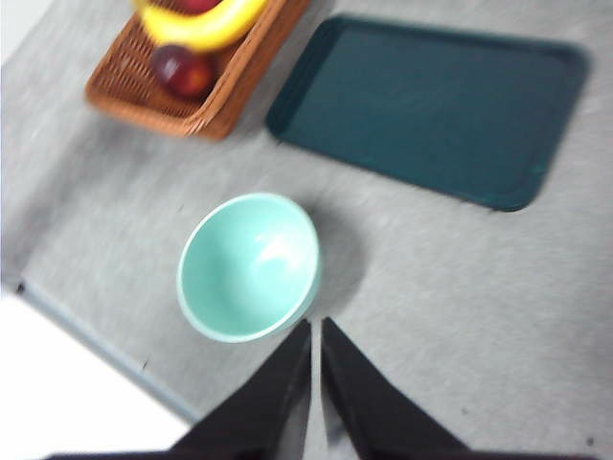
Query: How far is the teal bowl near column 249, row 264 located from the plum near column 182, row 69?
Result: Roughly 0.215 m.
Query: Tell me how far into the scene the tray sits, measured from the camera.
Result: Roughly 0.391 m.
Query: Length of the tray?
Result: Roughly 0.268 m.
